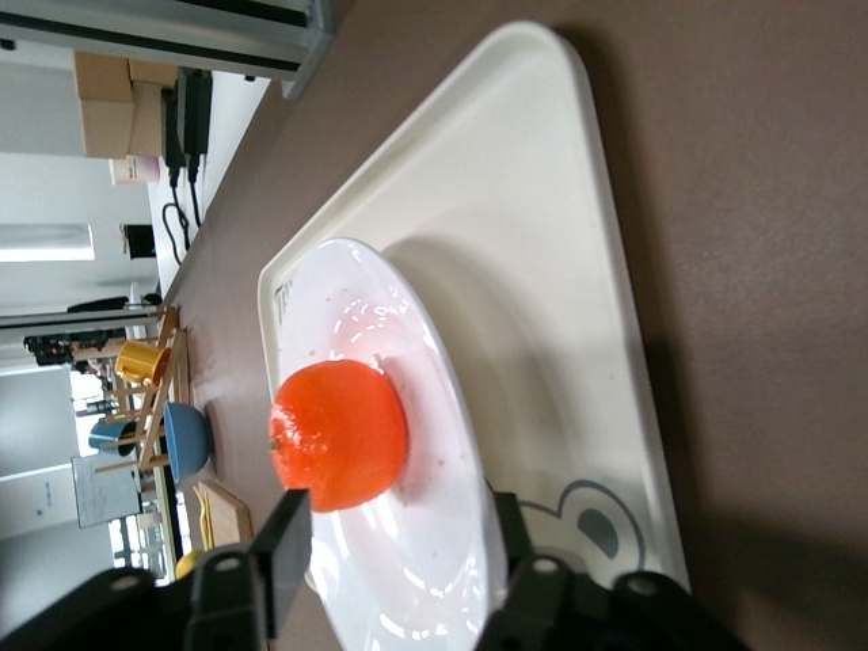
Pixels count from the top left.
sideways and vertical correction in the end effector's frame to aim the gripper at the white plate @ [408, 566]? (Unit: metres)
Left: 0.003 m, down: 0.072 m.

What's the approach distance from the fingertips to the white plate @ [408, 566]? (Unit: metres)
About 0.092 m.

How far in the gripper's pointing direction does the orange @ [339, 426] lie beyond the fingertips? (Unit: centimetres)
About 7.1 cm.

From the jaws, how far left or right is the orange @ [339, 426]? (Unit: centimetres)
Left: 3.2 cm.

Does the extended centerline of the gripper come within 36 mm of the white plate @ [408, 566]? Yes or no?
No.

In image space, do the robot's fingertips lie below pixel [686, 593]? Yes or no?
No.

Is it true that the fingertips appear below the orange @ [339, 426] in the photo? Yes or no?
Yes.

